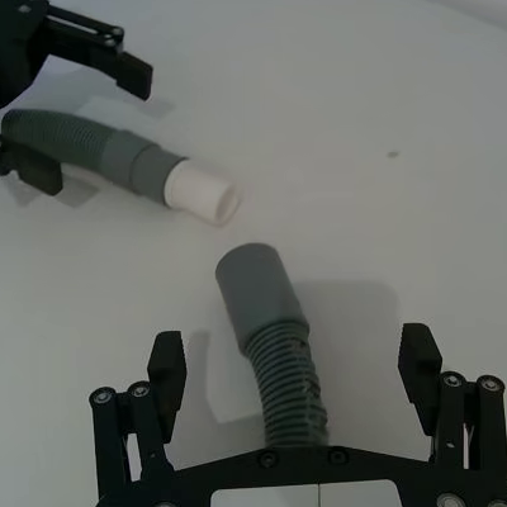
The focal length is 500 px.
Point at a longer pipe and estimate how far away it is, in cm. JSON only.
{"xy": [283, 369], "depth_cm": 16.1}
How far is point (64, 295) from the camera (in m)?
0.210
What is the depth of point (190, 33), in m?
0.307
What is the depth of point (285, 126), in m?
0.257
